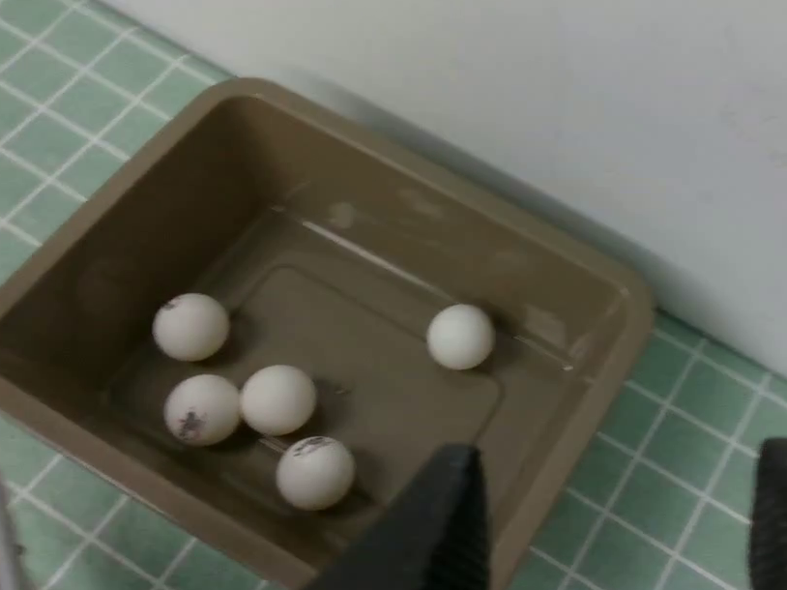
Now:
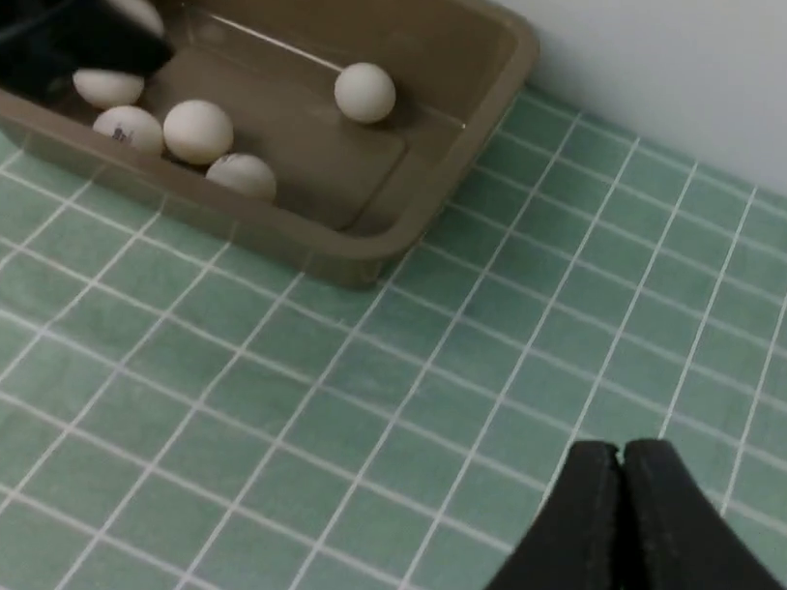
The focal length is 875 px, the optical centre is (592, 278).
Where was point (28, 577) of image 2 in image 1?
out of view
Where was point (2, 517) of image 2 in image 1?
out of view
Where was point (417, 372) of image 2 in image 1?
out of view
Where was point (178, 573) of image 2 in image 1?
out of view
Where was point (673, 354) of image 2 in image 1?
out of view
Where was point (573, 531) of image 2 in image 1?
on the gripper
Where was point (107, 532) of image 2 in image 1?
out of view
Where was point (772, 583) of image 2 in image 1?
on the gripper
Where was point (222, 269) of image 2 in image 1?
out of view
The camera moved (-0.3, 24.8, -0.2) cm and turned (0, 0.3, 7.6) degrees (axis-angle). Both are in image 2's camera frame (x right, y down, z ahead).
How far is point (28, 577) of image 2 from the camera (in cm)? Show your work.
In image 1: out of view, so can't triangulate
Depth: about 40.2 cm
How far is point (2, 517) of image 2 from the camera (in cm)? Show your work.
In image 1: out of view, so can't triangulate
Depth: about 41.6 cm
